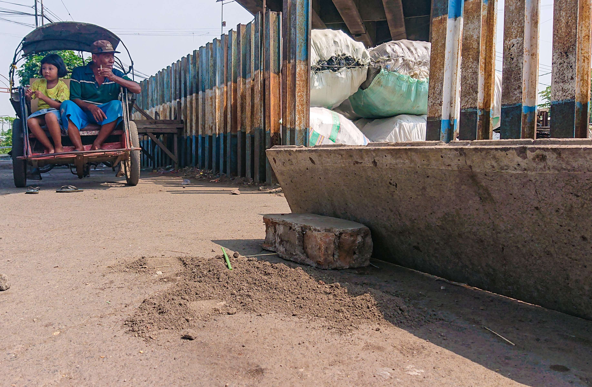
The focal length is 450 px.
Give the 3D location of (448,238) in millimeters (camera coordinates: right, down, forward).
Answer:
(730, 217, 2127)

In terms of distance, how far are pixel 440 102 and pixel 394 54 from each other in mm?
3556

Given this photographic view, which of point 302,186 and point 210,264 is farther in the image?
point 302,186

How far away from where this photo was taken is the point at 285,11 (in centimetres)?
652

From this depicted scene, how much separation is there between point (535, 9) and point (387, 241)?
243cm

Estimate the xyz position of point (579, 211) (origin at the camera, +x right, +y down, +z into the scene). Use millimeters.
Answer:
(1014, 63, 1593)

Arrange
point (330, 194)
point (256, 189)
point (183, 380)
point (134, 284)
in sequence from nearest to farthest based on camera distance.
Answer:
point (183, 380), point (134, 284), point (330, 194), point (256, 189)

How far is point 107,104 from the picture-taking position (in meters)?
6.50

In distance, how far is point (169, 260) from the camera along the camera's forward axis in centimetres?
267

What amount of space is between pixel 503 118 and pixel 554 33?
2.37ft

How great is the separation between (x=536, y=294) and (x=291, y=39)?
5.34 meters

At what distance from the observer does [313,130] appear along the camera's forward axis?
22.1 ft

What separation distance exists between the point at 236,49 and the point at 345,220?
236 inches

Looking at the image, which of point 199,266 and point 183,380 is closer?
point 183,380

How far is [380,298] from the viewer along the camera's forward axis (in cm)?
202

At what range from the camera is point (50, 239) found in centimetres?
320

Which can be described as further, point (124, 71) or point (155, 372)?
point (124, 71)

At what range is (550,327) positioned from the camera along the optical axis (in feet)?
5.84

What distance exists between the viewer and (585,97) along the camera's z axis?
10.8 feet

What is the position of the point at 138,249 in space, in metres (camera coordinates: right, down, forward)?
(-1.04, 0.37, 2.96)

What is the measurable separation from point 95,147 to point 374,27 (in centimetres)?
1051

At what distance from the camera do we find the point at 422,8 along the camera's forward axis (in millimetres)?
12289

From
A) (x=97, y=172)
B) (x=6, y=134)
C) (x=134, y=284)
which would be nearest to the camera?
(x=134, y=284)
